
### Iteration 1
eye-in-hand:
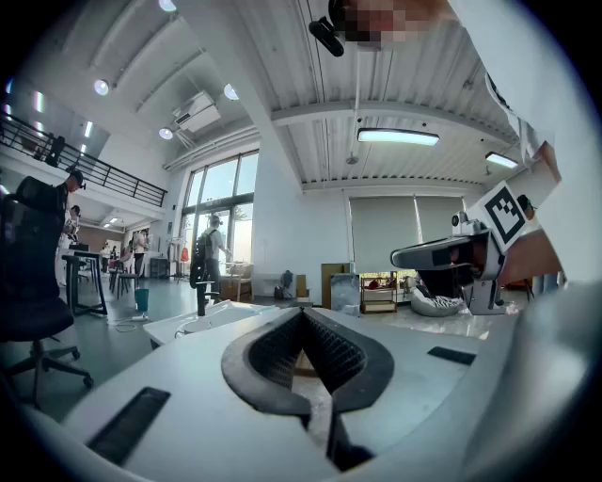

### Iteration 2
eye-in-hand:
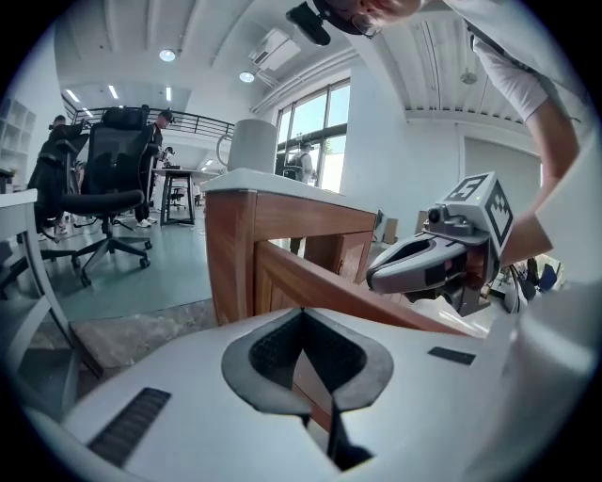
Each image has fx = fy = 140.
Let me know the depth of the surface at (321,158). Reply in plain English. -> The camera is 3.90 m from the surface at (321,158).
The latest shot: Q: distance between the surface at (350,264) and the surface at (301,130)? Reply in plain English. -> It's about 5.53 m.
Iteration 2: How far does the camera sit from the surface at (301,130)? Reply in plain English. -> Roughly 4.40 m.
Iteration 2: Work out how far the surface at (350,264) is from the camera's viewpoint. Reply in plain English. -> The surface at (350,264) sits about 0.52 m away.
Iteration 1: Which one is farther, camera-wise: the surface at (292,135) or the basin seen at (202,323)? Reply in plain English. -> That's the surface at (292,135).
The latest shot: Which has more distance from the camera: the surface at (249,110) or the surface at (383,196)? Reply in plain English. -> The surface at (249,110), I'd say.
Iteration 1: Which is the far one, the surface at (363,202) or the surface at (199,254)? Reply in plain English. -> The surface at (363,202), it's more distant.
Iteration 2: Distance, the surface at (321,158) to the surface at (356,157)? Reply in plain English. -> Around 1.30 m, point to point.
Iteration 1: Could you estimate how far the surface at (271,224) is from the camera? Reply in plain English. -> About 3.64 m from the camera.
